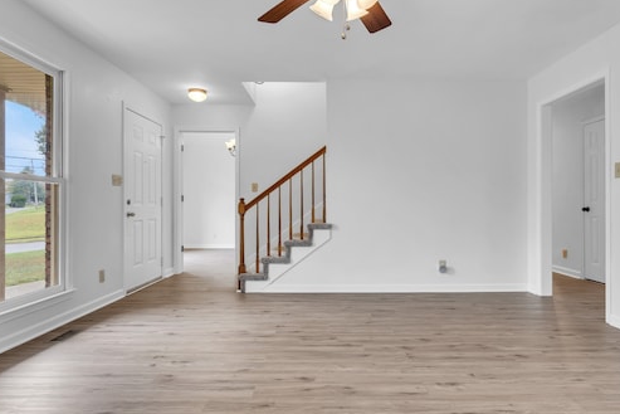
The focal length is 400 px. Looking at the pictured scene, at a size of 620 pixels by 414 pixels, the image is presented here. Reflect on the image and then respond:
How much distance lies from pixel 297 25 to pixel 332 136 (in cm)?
156

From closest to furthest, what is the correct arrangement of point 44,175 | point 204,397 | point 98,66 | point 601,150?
point 204,397 → point 44,175 → point 98,66 → point 601,150

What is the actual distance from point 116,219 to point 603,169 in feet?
20.0

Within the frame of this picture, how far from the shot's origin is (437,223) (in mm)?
4724

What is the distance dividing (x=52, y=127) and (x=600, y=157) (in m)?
6.35

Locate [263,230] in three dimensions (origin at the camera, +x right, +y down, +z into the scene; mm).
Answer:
(-673, 355, 5896)

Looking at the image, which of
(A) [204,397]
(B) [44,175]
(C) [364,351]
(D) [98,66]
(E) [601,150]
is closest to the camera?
(A) [204,397]

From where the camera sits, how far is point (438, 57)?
4.04 m

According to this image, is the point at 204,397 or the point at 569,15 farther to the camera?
the point at 569,15

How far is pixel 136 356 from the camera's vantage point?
2709 mm

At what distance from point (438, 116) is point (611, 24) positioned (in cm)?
182

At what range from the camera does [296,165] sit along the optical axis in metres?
5.91

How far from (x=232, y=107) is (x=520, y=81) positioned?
3864mm

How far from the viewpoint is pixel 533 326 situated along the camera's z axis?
327cm

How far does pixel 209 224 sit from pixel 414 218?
260 inches

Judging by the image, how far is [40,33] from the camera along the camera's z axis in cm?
327

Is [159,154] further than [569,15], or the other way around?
[159,154]

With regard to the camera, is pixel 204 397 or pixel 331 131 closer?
pixel 204 397

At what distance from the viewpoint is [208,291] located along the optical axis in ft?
16.0

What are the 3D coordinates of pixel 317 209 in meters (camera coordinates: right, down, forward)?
(0.12, 0.04, 5.86)

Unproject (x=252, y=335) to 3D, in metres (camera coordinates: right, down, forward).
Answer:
(-0.45, 1.01, 3.14)

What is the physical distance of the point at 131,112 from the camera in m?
4.81

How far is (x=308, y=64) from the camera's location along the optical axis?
4.34 meters
